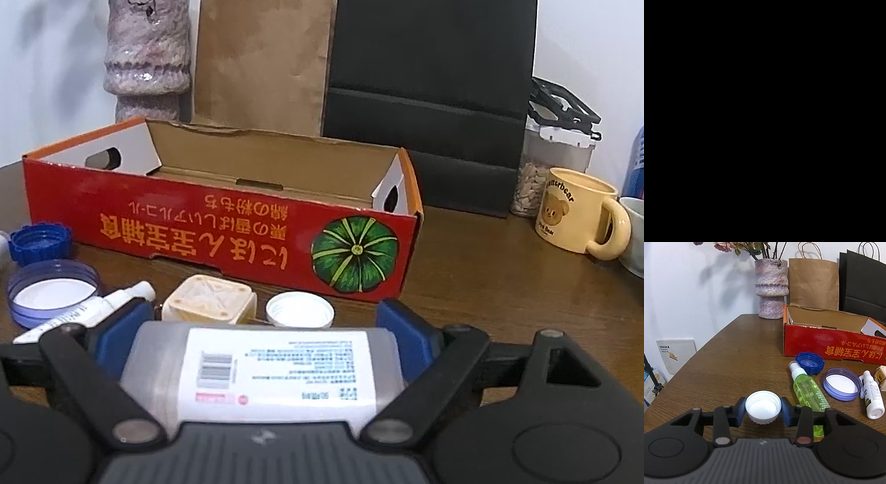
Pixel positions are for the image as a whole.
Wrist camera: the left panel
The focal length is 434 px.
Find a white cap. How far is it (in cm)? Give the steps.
Location: (299, 309)
Opposite edges: (265, 308), (333, 310)
Span in pixels = √((333 − 265)² + (310 − 308)²) = 68 px
Real span ≈ 4.2 cm
Distance from the camera = focal length × real span / span in pixels = 434 × 4.2 / 68 = 26.8 cm
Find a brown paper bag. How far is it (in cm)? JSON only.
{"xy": [264, 55], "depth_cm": 57.5}
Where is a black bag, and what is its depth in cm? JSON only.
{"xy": [430, 73], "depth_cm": 47.8}
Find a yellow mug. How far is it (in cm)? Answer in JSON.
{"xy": [578, 219], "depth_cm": 39.0}
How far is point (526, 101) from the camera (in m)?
0.446
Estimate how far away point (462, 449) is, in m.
0.049
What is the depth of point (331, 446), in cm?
5.3
